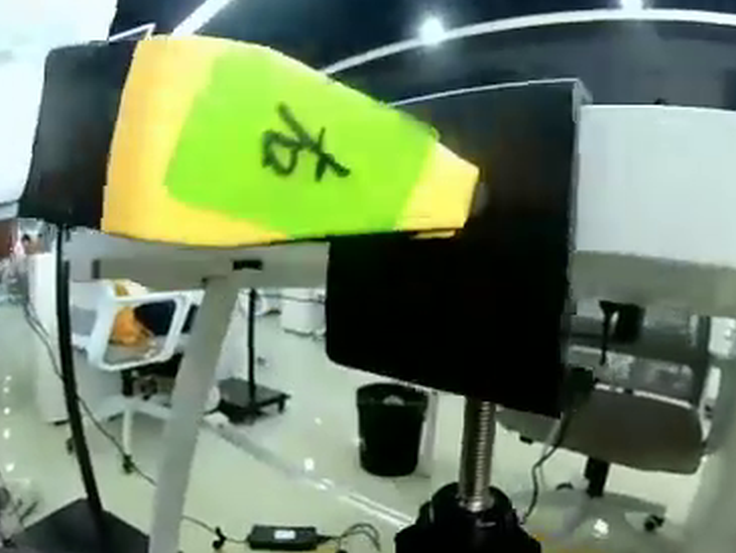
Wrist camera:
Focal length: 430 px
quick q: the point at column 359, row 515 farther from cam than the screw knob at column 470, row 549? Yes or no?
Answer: Yes.
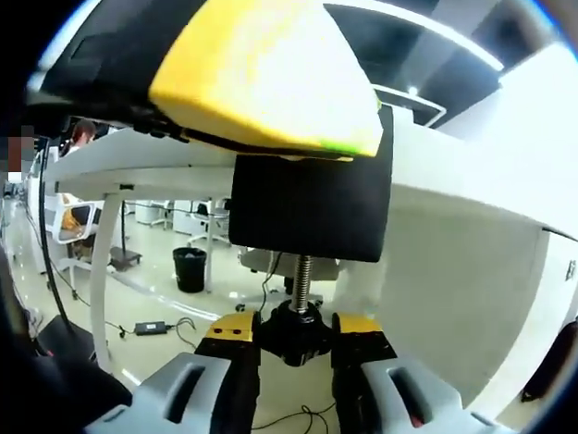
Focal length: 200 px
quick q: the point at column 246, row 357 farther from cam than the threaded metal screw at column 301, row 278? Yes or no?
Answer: No.
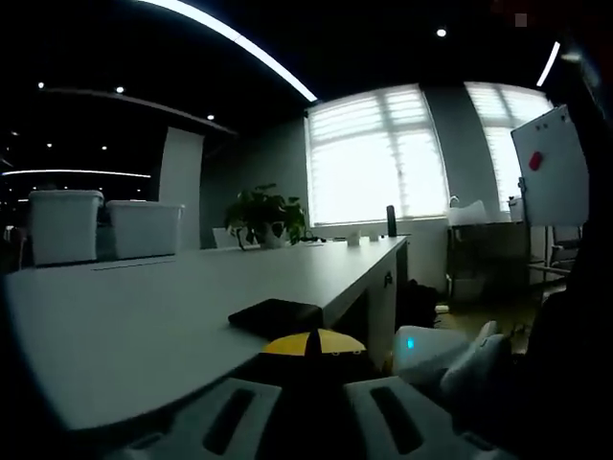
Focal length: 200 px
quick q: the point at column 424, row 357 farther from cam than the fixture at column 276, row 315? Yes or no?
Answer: No.
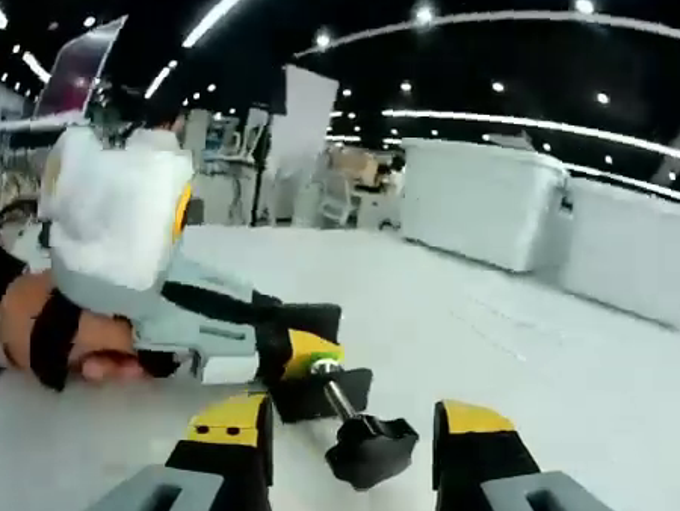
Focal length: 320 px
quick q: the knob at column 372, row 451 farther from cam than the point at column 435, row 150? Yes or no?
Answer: No.
